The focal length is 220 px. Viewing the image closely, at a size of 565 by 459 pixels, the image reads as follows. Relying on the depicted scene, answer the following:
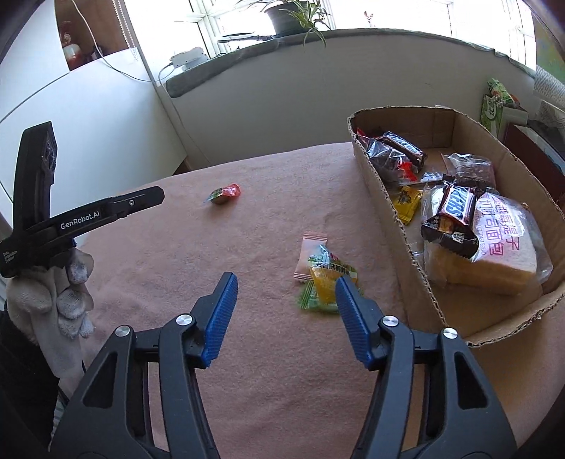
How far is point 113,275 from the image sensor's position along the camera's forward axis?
24.0cm

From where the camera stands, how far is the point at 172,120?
2.252ft

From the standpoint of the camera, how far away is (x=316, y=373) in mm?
119

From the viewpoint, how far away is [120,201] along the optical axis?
13.8cm

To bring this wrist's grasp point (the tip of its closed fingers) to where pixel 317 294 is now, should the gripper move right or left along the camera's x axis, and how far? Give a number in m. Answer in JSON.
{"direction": "right", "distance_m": 0.025}

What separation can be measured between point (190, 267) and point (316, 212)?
14.9 centimetres

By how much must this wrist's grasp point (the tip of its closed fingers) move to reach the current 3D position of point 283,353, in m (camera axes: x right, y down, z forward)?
(-0.001, 0.057, 0.007)

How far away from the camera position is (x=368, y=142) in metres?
0.21

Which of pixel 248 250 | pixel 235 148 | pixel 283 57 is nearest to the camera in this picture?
pixel 248 250

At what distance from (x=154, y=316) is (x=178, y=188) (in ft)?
0.76

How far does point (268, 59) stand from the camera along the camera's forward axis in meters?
0.52

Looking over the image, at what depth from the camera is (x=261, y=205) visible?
256 mm

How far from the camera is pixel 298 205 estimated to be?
0.24m

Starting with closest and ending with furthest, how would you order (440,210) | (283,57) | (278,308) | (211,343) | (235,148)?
(211,343) → (440,210) → (278,308) → (283,57) → (235,148)

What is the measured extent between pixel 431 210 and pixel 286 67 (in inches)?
23.88

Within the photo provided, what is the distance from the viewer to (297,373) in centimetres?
12.2

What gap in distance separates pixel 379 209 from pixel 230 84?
64.4 centimetres

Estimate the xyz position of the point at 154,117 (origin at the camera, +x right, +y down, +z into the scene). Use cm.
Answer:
(-46.0, -37.4, 60.8)

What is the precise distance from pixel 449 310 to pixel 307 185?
0.20 metres

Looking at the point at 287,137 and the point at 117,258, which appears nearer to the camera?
the point at 117,258

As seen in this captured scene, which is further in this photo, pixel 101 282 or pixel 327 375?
pixel 101 282

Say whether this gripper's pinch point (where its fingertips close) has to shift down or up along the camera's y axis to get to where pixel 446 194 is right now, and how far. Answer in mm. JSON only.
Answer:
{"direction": "up", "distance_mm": 56}

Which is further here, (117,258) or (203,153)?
(203,153)

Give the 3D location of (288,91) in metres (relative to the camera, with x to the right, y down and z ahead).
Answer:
(0.014, -0.407, 0.588)

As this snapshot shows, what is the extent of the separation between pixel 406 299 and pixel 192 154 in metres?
0.87

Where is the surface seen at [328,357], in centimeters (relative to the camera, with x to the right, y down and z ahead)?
(3.1, 9.2, 12.5)

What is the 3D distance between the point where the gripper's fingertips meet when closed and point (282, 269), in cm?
6.1
